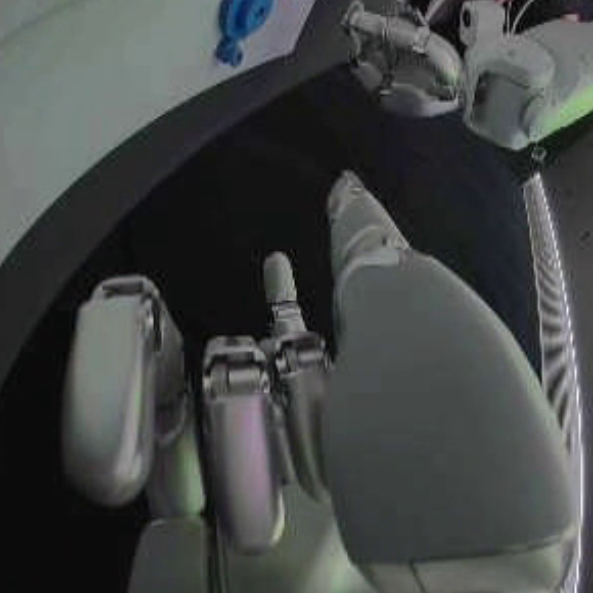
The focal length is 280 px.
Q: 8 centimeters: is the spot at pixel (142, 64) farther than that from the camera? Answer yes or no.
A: Yes.
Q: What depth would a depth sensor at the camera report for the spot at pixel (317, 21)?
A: Maybe 35 centimeters.
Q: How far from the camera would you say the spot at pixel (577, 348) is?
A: 95 centimeters.
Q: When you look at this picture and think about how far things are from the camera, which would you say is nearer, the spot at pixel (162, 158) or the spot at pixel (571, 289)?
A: That would be the spot at pixel (162, 158).
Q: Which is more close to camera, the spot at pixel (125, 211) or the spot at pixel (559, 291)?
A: Looks like the spot at pixel (125, 211).
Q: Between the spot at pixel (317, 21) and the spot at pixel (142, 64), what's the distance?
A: Estimated: 31 centimeters.
